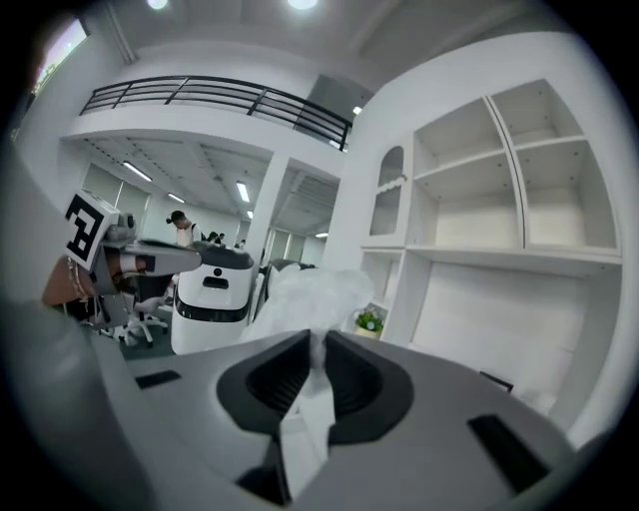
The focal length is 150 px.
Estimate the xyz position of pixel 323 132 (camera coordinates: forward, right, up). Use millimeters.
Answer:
(2083, 35, 2092)

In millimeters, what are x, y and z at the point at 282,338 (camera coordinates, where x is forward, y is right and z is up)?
(89, -26, -53)

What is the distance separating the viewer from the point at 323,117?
2.08m

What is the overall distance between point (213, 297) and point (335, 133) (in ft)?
9.45

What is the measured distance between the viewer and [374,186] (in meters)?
0.81

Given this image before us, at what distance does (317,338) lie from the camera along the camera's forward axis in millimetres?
102

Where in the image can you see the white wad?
(312, 295)

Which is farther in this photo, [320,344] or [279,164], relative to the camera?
[279,164]

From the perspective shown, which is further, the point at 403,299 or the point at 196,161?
the point at 196,161

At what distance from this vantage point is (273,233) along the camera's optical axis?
6.09m

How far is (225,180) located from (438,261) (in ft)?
13.88

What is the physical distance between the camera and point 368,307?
753 mm

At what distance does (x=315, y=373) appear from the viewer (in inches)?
3.96

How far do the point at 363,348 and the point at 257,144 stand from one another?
2242 millimetres

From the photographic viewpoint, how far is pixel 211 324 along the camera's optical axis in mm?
840

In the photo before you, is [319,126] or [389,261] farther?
[319,126]

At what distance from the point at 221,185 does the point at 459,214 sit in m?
4.56

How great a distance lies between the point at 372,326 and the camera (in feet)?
2.16
